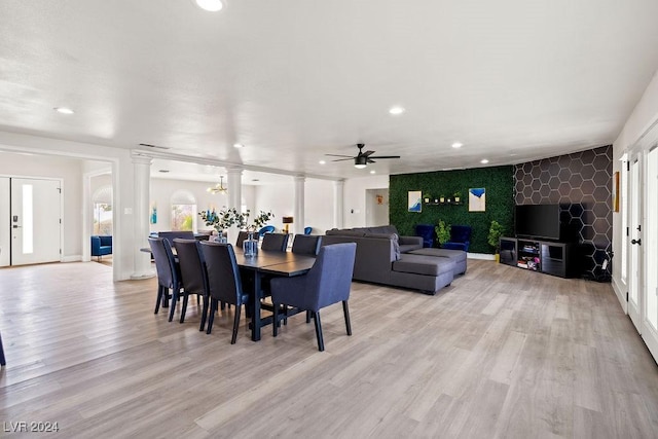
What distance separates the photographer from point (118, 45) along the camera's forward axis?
236cm

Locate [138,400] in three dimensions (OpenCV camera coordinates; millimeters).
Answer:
(-1222, 1159, 2254)

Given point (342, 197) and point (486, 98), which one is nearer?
point (486, 98)

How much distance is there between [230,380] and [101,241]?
26.9ft

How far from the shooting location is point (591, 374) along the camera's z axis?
2.61 metres

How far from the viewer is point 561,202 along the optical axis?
6.91m

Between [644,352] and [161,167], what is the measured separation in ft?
29.9

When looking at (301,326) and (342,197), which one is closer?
(301,326)

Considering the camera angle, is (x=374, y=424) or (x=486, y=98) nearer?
(x=374, y=424)

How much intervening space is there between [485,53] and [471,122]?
1.99m

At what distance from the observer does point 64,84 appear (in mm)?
3059

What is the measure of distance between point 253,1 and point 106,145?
5.11m

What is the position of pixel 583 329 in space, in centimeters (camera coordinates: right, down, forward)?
(261, 113, 361)

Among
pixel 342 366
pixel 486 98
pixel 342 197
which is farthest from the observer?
pixel 342 197

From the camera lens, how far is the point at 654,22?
82.5 inches

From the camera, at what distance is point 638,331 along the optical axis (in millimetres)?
3389

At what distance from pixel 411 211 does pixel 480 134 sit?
5250 millimetres

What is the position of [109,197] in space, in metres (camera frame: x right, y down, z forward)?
(-6.31, -0.62, 10.12)

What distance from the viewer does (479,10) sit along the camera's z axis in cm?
198

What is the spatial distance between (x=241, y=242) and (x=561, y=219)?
5.92m

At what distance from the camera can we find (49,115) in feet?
13.2

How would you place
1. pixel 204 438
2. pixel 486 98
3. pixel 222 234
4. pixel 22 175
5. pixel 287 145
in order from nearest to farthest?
pixel 204 438
pixel 486 98
pixel 222 234
pixel 287 145
pixel 22 175

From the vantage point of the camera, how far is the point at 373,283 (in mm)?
5824
